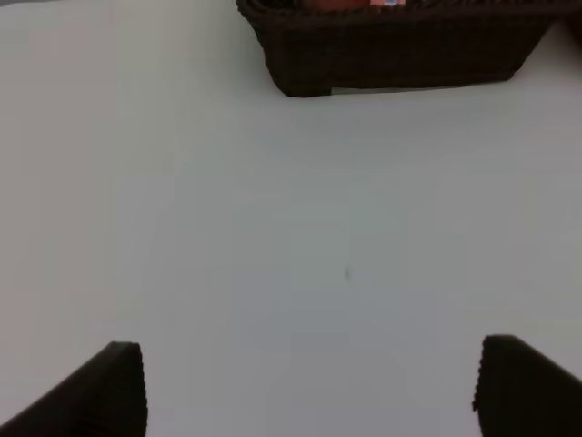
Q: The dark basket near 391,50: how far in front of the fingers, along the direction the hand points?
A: 0.400 meters
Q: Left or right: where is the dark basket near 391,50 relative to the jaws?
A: right
